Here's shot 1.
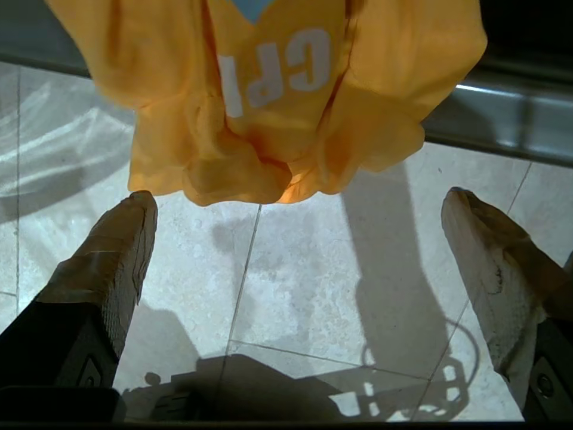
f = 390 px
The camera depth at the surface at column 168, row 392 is 25.3in.
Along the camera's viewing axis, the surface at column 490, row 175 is 21.2in out.
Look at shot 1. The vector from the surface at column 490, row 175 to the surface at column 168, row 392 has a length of 23.9in.
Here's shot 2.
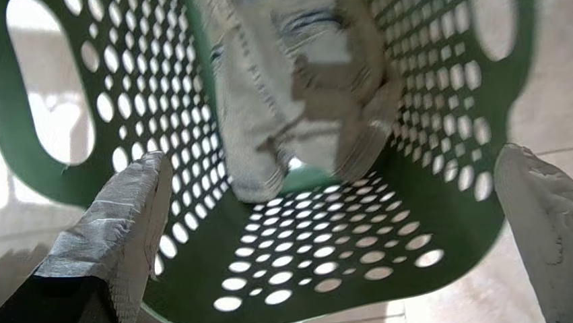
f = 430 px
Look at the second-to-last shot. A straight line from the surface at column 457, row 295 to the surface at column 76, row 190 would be 23.0in long.
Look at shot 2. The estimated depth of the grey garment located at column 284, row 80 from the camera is 19.8in.
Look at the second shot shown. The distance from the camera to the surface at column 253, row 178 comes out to 21.3in.
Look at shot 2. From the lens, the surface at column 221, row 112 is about 21.6in away.
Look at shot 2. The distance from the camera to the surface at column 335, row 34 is 20.2in.
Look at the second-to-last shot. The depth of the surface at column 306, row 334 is 24.2in.
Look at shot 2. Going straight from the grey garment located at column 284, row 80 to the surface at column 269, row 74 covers 0.7in.
